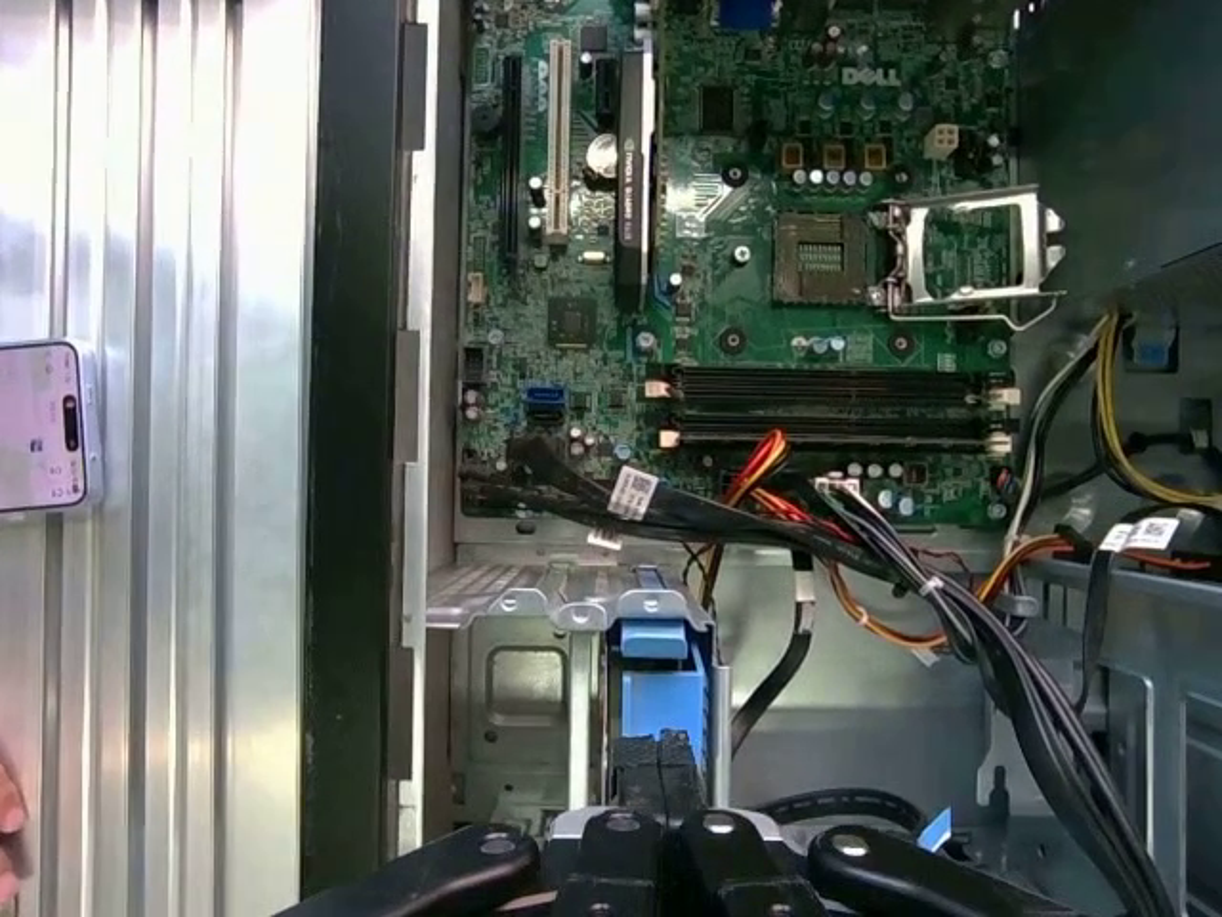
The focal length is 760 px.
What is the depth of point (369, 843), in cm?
17.4
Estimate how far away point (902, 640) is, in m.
0.329
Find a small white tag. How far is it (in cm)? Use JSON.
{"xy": [634, 493], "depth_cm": 26.0}
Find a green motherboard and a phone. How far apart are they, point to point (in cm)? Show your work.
Green motherboard: at (764, 287), depth ~ 33.7 cm
Phone: at (39, 426), depth ~ 34.0 cm
Gap in the image plane ~ 33.4 cm
Depth gap = 34.0 - 33.7 = 0.3 cm
Distance = sqrt(gap in the image plane**2 + depth gap**2) = sqrt(33.4**2 + 0.3**2) = 33.4 cm
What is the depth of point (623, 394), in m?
0.335
